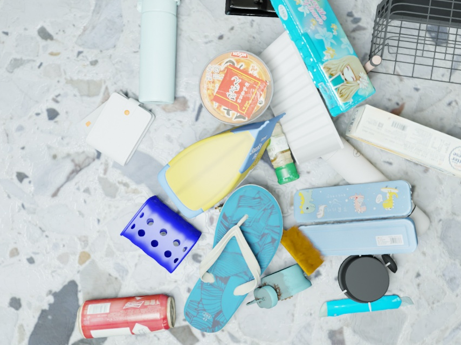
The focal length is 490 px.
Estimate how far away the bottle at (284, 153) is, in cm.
90.0
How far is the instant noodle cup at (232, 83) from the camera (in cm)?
86.6
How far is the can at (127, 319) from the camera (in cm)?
89.9
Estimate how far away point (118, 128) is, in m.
0.903
